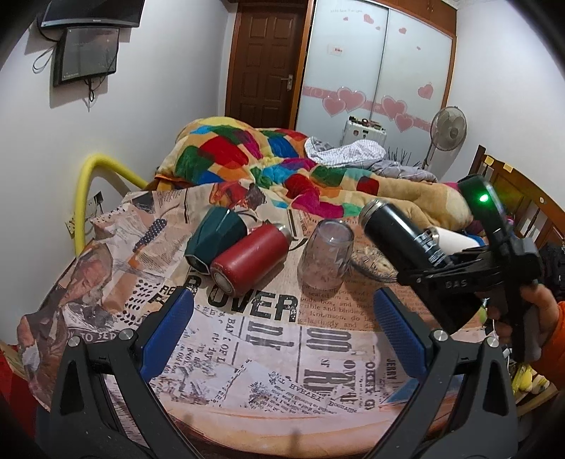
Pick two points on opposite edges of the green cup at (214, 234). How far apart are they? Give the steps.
Physical size ≈ 10.2 cm
Opposite edges: (187, 262), (237, 212)
Size in pixels = sqrt((237 - 187)^2 + (262 - 212)^2) = 71 px
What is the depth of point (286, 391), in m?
0.19
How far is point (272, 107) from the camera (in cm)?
240.3
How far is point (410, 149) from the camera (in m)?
1.88
